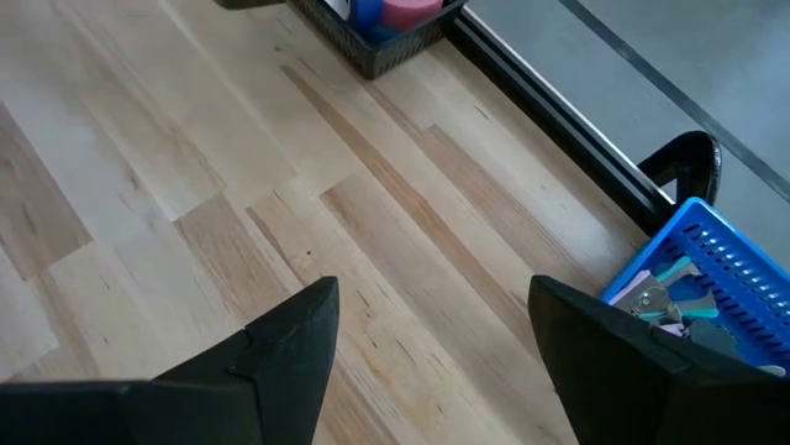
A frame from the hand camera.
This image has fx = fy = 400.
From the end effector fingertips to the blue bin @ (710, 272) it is 10.7 inches.
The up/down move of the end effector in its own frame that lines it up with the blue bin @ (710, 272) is 3.0 inches down.
